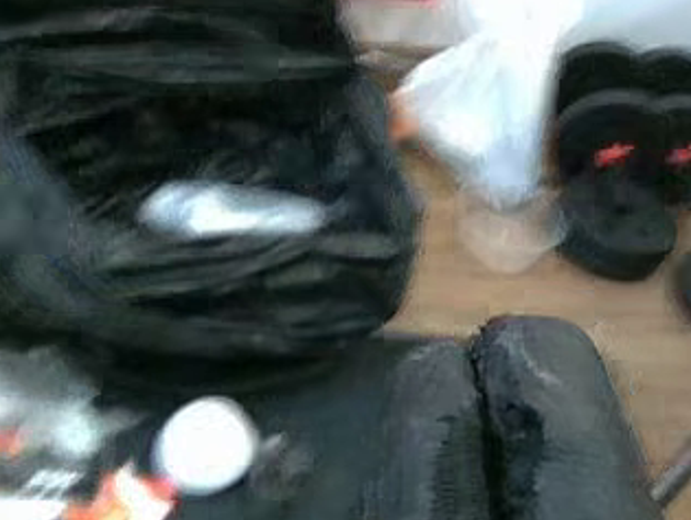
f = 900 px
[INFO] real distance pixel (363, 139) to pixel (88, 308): 15 in
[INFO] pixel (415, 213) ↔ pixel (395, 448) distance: 39 in
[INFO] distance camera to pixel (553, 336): 4 in
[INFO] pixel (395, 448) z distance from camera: 3 in
